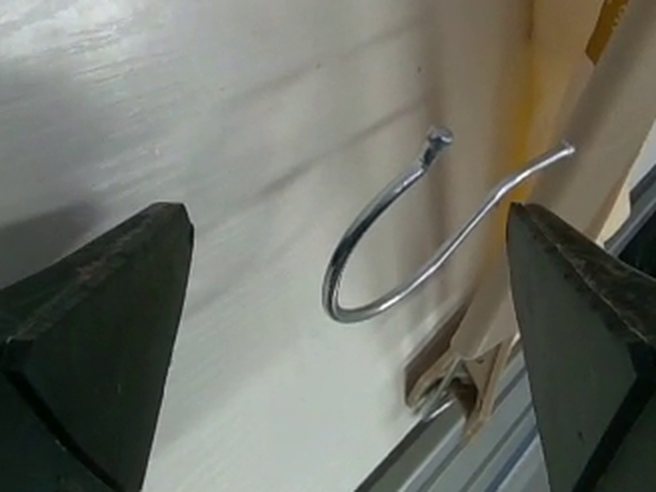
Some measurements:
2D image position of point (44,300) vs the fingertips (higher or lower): lower
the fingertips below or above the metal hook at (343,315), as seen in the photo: above
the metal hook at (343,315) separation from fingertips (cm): 8.2
